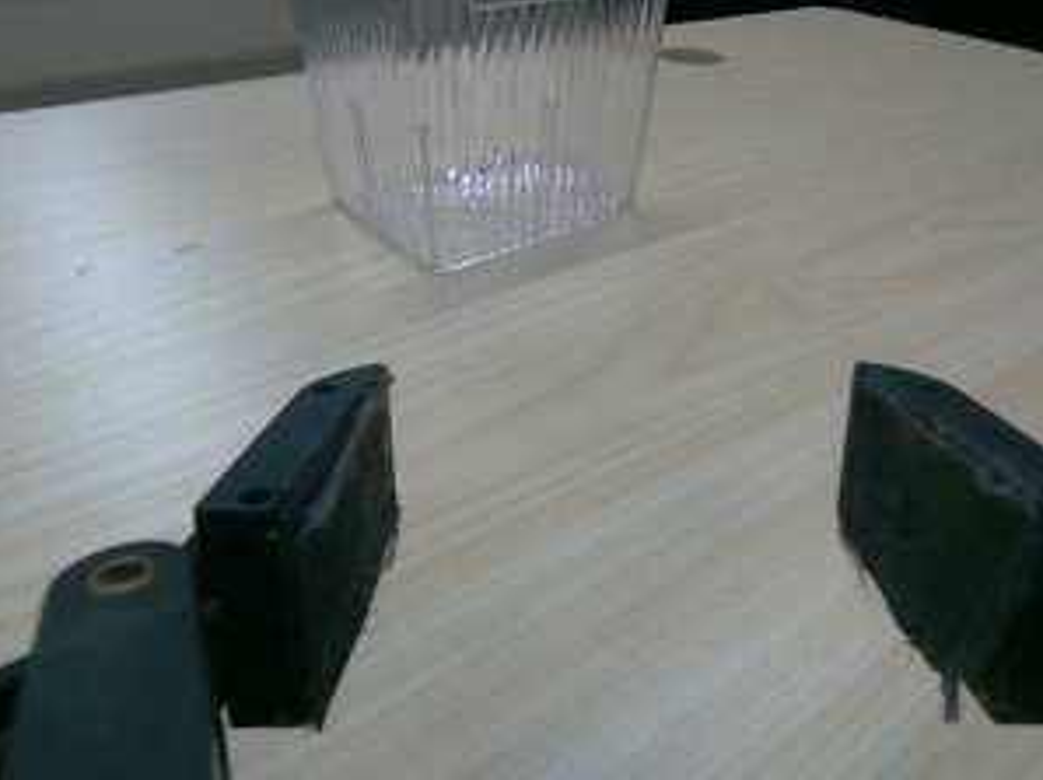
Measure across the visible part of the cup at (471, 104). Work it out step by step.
Real size ≈ 12.2 cm
Endpoints: (313, 104), (649, 104)
Apparent size = 649 − 313 = 336 px
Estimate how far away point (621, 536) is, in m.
0.161
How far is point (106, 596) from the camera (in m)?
0.062
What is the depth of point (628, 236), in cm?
28.3
